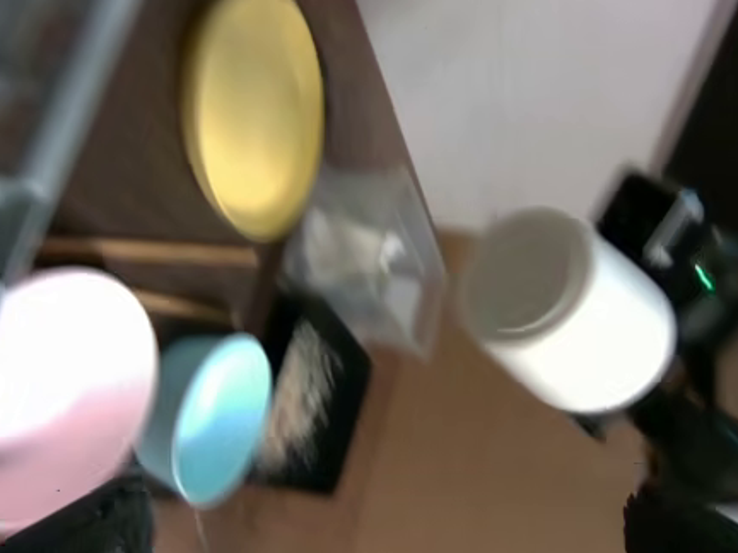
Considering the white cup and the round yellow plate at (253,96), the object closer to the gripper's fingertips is the white cup.
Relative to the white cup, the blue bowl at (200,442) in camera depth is farther.
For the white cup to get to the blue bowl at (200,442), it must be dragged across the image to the left.
